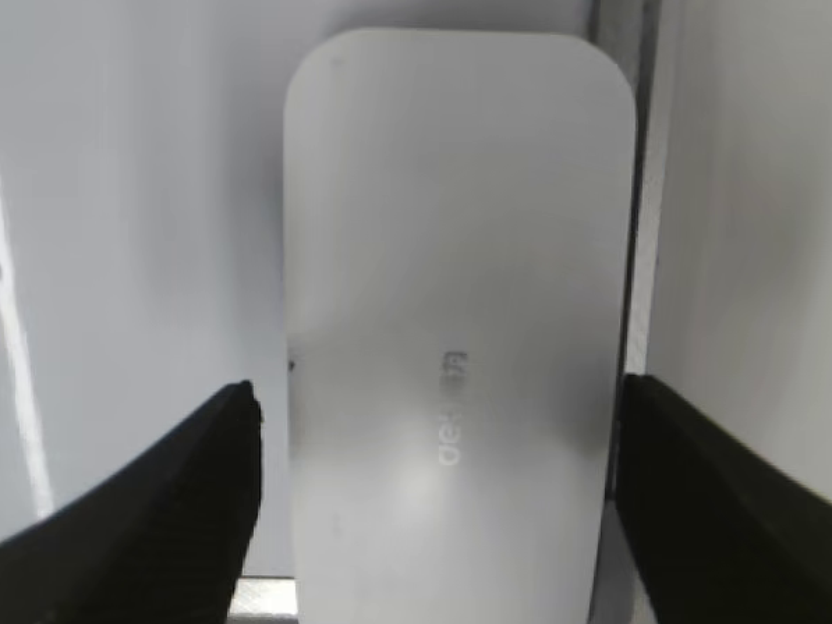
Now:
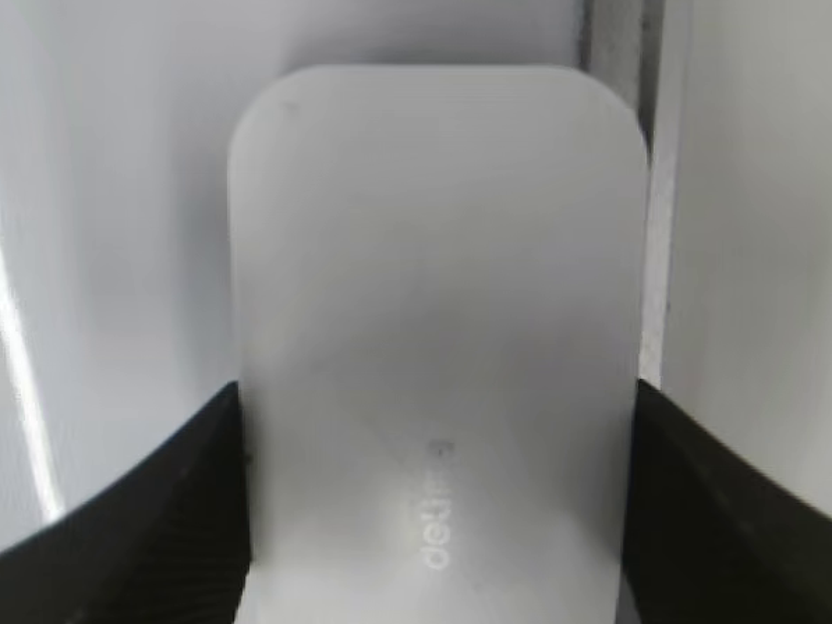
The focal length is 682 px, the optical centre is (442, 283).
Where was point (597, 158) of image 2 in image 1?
[601, 115]
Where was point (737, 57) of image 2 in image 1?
[730, 44]
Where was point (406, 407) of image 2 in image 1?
[427, 324]
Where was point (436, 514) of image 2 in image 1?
[450, 416]
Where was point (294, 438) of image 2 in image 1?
[330, 347]
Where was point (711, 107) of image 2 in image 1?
[705, 87]
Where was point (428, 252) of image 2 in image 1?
[453, 190]
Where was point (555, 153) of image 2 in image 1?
[566, 110]
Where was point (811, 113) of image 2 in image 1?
[793, 96]
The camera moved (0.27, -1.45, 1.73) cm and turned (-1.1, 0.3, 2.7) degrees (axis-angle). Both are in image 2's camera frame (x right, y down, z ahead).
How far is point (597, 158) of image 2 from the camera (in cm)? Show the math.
In image 1: (601, 115)
Lens distortion: small
With the camera's turn undone = (601, 115) rotated by (1.1, -0.3, -2.7) degrees = (590, 94)
Parallax in y = 94 - 158 = -64 px
Pixels from centre = 94 - 283 = -189 px
Depth = (focal length × move down - pixels from centre × move ahead) / parallax = (682 × (-1.45) - (-189) × 1.73) / (-64) = (-988.9 - (-326.97)) / (-64) = -661.93 / (-64) = 10.3 cm
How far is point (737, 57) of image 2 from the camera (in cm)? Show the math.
In image 1: (730, 44)
Lens distortion: small
With the camera's turn undone = (730, 44) rotated by (1.1, -0.3, -2.7) degrees = (716, 16)
Parallax in y = 16 - 57 = -41 px
Pixels from centre = 16 - 283 = -267 px
Depth = (focal length × move down - pixels from centre × move ahead) / parallax = (682 × (-1.45) - (-267) × 1.73) / (-41) = (-988.9 - (-461.91)) / (-41) = -526.99 / (-41) = 12.9 cm
